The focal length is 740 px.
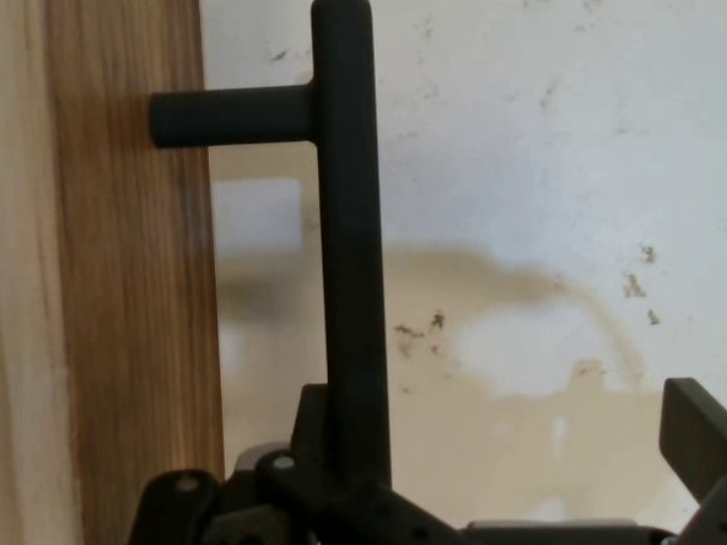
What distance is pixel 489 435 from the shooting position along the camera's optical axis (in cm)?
24.7

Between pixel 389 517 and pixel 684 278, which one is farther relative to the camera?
pixel 684 278

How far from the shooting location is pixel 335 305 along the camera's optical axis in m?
0.178

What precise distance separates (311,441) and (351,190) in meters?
0.061

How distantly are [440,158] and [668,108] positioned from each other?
0.240 feet

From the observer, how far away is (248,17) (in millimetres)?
248

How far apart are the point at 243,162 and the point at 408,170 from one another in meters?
0.055

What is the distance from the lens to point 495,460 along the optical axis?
0.247 metres

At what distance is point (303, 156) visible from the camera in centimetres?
24.8

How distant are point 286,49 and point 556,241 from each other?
0.358 ft

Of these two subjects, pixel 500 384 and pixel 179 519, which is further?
pixel 500 384

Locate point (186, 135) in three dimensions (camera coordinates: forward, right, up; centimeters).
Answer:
(18.2, -4.3, 3.3)

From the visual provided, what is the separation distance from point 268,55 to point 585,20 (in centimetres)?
10.3

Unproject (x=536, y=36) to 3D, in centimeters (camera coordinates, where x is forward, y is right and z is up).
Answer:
(24.1, 5.5, 7.6)

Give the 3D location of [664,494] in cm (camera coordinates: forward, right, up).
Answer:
(24.3, 9.8, -7.2)

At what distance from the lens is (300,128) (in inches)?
7.10

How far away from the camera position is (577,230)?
242 mm

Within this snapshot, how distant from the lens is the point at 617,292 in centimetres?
24.2

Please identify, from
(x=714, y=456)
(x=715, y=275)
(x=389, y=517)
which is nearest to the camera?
(x=389, y=517)

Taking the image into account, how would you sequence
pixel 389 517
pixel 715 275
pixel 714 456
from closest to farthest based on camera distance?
pixel 389 517
pixel 714 456
pixel 715 275

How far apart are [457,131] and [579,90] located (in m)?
0.040

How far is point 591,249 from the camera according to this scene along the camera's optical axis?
0.794 feet

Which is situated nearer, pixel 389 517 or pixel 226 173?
pixel 389 517
